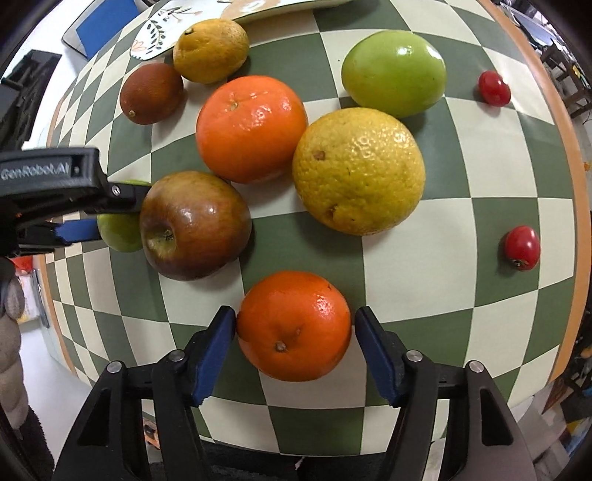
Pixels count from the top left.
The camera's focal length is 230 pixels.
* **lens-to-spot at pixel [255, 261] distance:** 126 millimeters
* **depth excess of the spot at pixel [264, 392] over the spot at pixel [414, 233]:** 30 millimeters
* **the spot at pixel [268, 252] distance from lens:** 124 millimeters
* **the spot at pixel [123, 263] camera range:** 153 millimeters
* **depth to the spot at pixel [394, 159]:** 74 millimeters
